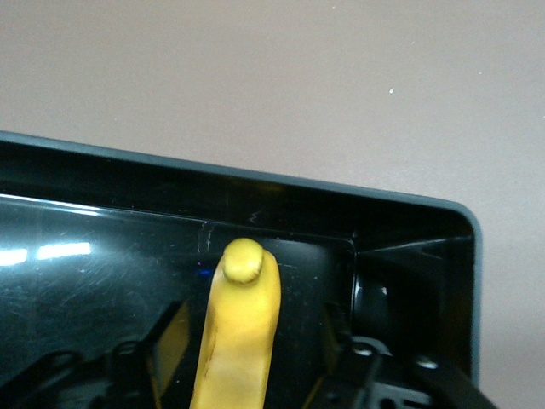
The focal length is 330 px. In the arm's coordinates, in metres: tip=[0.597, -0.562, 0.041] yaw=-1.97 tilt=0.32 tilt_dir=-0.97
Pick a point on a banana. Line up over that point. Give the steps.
Banana: pixel (243, 324)
Going straight down, the gripper lands at: (254, 333)
Gap right in the picture ≈ -0.006 m
Gap up in the picture ≈ 0.007 m
Picture right, in the arm's axes = (cos(yaw), sin(yaw)) = (cos(-1.97), sin(-1.97)) = (-0.389, -0.921)
Picture up, in the arm's axes = (-sin(yaw), cos(yaw)) = (0.921, -0.389)
Move = gap right × picture right + gap up × picture up = -0.006 × (-0.389, -0.921) + 0.007 × (0.921, -0.389) = (0.009, 0.003) m
Target = tip + move = (0.597, -0.562) + (0.009, 0.003) = (0.606, -0.559) m
Distance to move = √(0.009² + 0.003²) = 0.009 m
Lined up already (within 0.02 m)? 0.009 < 0.02, so yes
